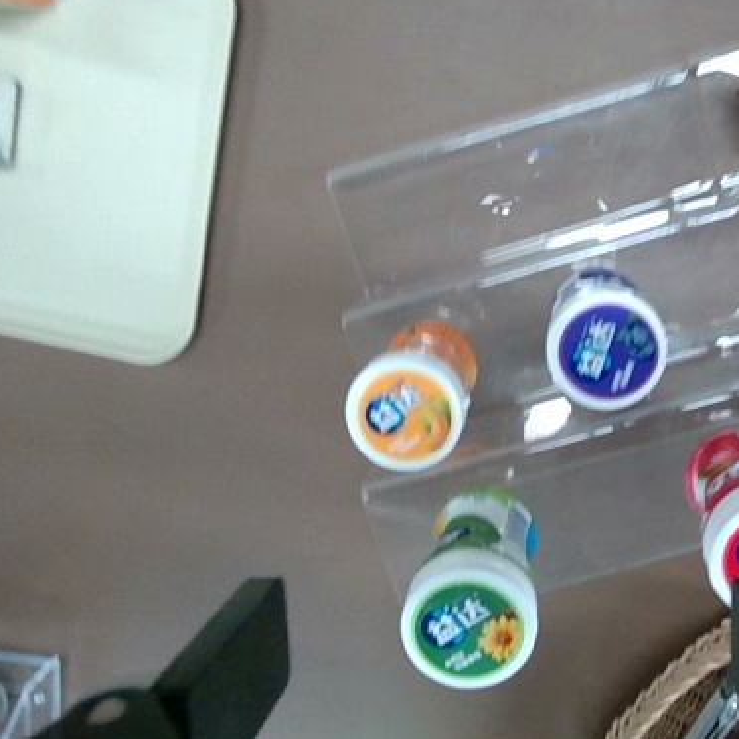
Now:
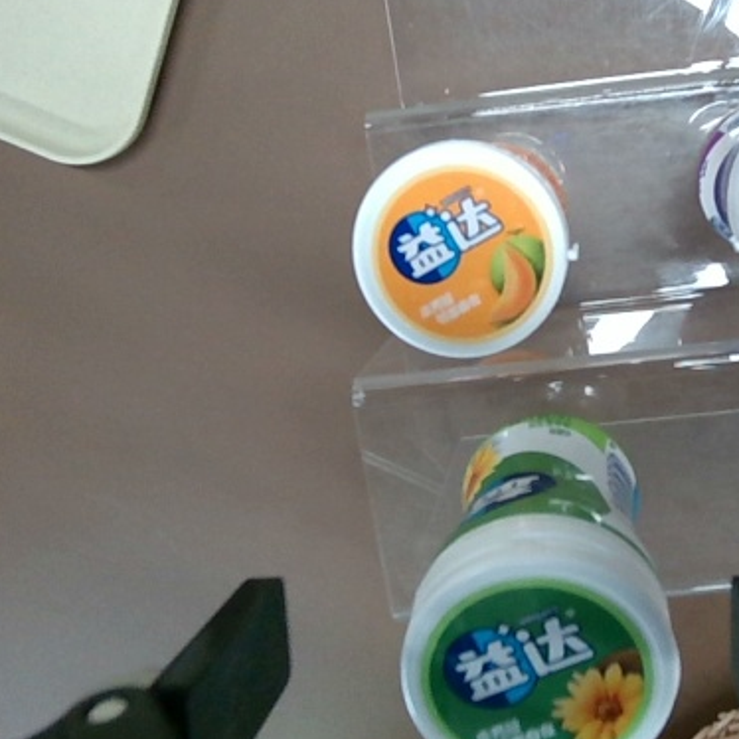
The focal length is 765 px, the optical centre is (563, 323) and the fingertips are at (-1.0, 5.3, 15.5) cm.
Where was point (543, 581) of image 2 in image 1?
[460, 582]
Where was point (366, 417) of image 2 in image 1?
[371, 507]
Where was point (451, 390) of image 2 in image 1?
[416, 485]
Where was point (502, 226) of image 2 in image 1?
[423, 398]
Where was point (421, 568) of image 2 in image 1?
[408, 583]
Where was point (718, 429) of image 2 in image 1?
[574, 481]
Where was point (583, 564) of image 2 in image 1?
[479, 571]
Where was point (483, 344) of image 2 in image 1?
[426, 461]
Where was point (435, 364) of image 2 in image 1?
[403, 474]
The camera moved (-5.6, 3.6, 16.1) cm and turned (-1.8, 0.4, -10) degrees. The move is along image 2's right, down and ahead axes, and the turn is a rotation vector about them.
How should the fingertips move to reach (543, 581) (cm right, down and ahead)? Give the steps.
In image 1: (460, 582)
Lens distortion: small
Without the rotation = (460, 582) rotated by (1.8, -0.4, 10) degrees = (415, 534)
Disparity in x = 415 − 543 = -128 px
Pixels from centre = 415 − 563 = -148 px
Depth = (focal length × move right − pixels from centre × move ahead) / disparity = (765 × (-5.6) − (-148) × 16.1) / (-128) = (-4284 − (-2382.8)) / (-128) = -1901.2 / (-128) = 14.9 cm
Right of the camera = (x − centre x) × depth / focal length = (543 − 563) × 14.9 / 765 = -0.4 cm
Down from the camera = (y − centre y) × depth / focal length = (581 − 323) × 14.9 / 765 = 5.0 cm
From the fingertips = (right, down, depth) − fingertips = (-0.4, 5.0, 14.9) − (-1.0, 5.3, 15.5) = (0.6, -0.3, -0.6) cm
Would closing now pinch that exact spot? yes
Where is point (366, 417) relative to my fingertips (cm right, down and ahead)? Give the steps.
In image 1: (371, 507)
Lens distortion: small, but the shift is too small to rely on once the turn is undone
Depth ≈ 22.1 cm
Right of the camera = (x − centre x) × depth / focal length = (366 − 563) × 22.1 / 765 = -5.7 cm
Down from the camera = (y − centre y) × depth / focal length = (417 − 323) × 22.1 / 765 = 2.7 cm
From the fingertips = (right, down, depth) − fingertips = (-5.7, 2.7, 22.1) − (-1.0, 5.3, 15.5) = (-4.7, -2.6, 6.6) cm
Would closing now pinch that exact spot? no
